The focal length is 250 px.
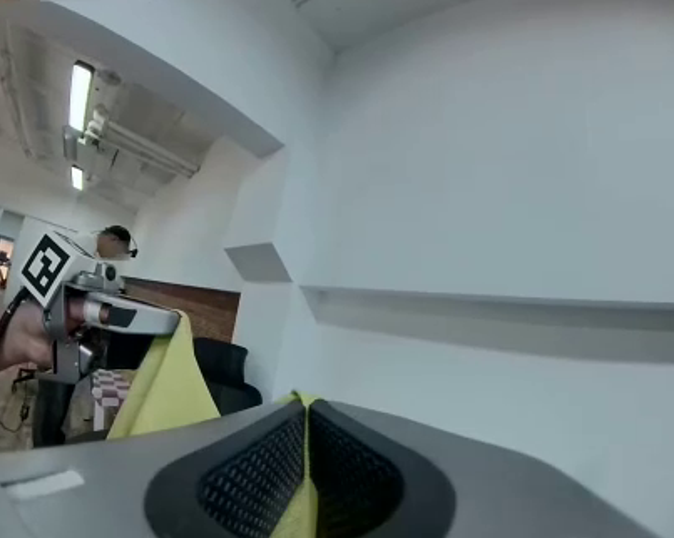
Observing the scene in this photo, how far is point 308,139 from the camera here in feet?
3.93

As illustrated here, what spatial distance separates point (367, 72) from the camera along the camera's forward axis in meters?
1.25

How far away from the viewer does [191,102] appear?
2.918 feet

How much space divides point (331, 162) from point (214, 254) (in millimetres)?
1158

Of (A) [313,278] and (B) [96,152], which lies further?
(B) [96,152]

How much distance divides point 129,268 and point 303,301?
501.2 cm

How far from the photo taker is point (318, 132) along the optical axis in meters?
1.31

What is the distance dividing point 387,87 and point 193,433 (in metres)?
1.47

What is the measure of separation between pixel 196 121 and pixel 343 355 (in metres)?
2.84

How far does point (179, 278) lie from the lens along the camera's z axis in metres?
2.13

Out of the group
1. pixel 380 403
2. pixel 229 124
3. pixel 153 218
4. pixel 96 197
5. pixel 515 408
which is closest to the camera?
pixel 515 408

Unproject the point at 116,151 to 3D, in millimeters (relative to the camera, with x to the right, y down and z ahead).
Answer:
(-2755, -1544, 2340)

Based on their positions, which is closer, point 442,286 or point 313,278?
point 442,286

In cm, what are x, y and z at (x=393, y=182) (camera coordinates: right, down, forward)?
(22.5, -33.8, 95.8)

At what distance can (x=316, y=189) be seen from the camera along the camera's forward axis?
121.3cm

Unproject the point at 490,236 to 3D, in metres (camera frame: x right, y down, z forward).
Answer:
(0.463, -0.100, 0.702)

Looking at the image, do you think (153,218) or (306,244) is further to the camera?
(153,218)

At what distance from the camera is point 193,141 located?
2622 mm

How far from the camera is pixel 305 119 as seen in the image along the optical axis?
49.79 inches

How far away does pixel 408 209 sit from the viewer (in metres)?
0.89

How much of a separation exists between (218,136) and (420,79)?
2.40 meters

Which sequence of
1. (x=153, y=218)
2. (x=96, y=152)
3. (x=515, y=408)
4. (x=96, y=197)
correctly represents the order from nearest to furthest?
(x=515, y=408), (x=96, y=152), (x=153, y=218), (x=96, y=197)

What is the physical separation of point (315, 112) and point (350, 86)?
0.27 m
